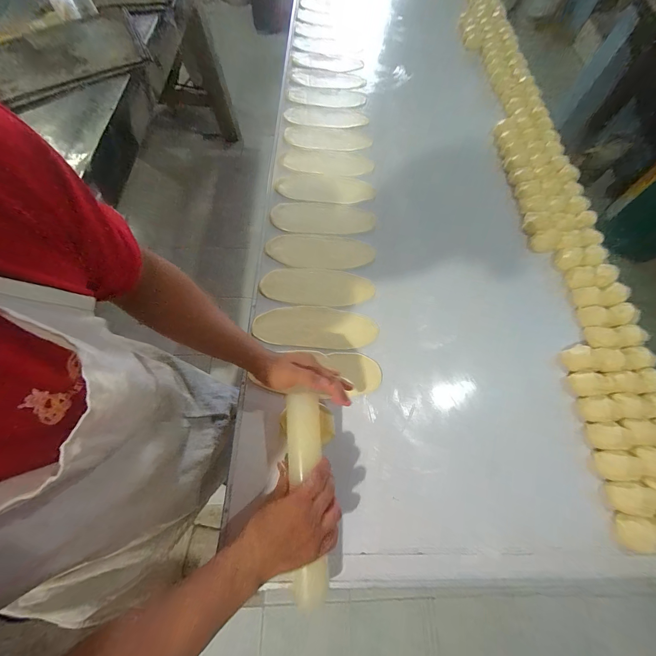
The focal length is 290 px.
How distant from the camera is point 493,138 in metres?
0.839

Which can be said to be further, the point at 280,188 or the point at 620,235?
the point at 620,235

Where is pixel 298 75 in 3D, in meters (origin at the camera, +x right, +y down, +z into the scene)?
(-0.094, -0.806, 0.930)

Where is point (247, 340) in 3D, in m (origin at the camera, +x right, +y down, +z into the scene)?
(-0.123, 0.019, 0.443)

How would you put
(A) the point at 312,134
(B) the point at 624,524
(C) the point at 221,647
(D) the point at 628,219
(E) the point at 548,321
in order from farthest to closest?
(D) the point at 628,219, (C) the point at 221,647, (A) the point at 312,134, (E) the point at 548,321, (B) the point at 624,524

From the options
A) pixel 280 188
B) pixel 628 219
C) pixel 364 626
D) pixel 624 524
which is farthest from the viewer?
pixel 628 219

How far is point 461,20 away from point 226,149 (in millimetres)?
1556

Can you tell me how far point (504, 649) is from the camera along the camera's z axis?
1.129m

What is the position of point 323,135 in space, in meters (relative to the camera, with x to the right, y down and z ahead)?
(-0.013, -0.532, 0.806)

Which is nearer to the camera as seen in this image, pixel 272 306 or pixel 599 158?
pixel 272 306

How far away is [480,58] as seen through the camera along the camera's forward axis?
101.3cm

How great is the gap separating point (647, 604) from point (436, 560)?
156.0 cm

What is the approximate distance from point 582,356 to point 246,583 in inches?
25.86

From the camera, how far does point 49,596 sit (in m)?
0.409

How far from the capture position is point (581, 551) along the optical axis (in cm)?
45.2

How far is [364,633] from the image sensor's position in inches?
44.31

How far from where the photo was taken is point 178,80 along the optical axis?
80.08 inches

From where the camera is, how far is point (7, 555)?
19.7 centimetres

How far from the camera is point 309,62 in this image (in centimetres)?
94.3

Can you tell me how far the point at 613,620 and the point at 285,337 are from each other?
1782 millimetres

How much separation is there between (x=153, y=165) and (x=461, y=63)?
1.932m

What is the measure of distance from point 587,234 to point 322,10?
1245 mm

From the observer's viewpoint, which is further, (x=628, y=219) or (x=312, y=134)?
(x=628, y=219)
